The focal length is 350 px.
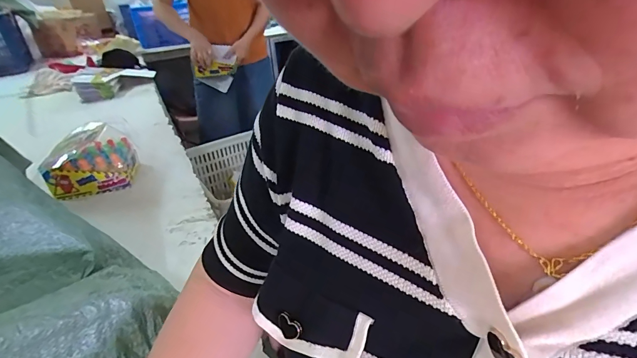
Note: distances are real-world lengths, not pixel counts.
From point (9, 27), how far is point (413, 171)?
107.33 inches

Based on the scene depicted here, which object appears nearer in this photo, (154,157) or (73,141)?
(73,141)

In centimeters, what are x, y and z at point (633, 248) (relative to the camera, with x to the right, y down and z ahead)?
(11.8, 2.6, 13.2)

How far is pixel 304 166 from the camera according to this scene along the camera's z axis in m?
0.231

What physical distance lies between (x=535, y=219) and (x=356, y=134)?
0.339 feet

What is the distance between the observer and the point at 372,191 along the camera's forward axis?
202mm

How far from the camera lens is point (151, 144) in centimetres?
102.3

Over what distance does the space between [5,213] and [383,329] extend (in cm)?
48.2

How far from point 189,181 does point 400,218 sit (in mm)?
737

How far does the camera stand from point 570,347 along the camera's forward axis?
0.147 meters

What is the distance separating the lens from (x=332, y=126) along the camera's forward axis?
222 mm

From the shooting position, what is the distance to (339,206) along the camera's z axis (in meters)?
0.213

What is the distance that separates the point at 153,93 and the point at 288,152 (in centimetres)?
148.2

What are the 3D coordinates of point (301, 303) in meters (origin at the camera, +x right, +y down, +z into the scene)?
(-0.011, 0.078, 0.220)

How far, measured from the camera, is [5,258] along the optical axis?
0.430m

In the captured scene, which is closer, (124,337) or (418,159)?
(418,159)

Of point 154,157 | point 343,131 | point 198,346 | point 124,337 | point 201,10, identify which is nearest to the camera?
point 343,131

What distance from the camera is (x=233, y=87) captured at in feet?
4.969

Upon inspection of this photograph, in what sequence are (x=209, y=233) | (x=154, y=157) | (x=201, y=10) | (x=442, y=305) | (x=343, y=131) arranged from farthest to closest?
1. (x=201, y=10)
2. (x=154, y=157)
3. (x=209, y=233)
4. (x=343, y=131)
5. (x=442, y=305)

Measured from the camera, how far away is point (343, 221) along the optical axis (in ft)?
0.690

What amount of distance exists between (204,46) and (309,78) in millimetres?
1284

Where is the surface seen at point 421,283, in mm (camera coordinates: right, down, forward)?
(52, 53, 178)

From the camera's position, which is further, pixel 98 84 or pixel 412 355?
pixel 98 84
